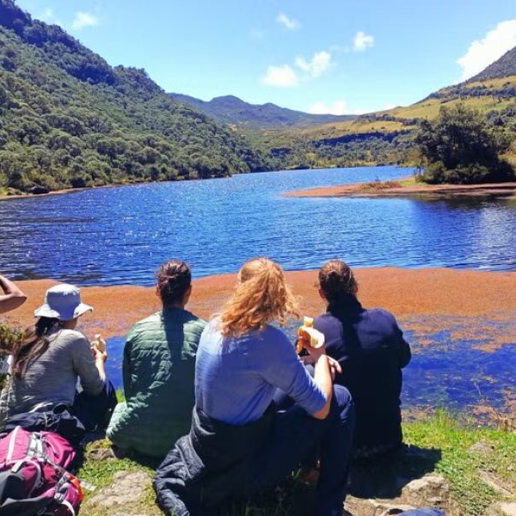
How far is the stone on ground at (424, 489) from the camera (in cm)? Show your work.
Opposite edges: (401, 490), (448, 490)
Actual size ≈ 35.9 cm
Size in the image = 448 - 401 = 47 px
Focal length ≈ 510 px
Distance from the camera = focal length × actual size / size in the image = 510 × 35.9 / 47 = 389.6 cm
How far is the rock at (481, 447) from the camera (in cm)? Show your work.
Opposite edges: (471, 446), (494, 450)
Actual size ≈ 21.1 cm
Size in the image = √((494 - 471)² + (450 - 446)²) = 23 px
Distance from the camera = focal length × actual size / size in the image = 510 × 21.1 / 23 = 467.9 cm
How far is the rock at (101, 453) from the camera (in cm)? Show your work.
Opposite edges: (86, 455), (114, 452)
Actual size ≈ 25.4 cm
Size in the image = √((114 - 86)² + (455 - 452)²) = 28 px
Distance from the camera = focal length × actual size / size in the image = 510 × 25.4 / 28 = 462.6 cm
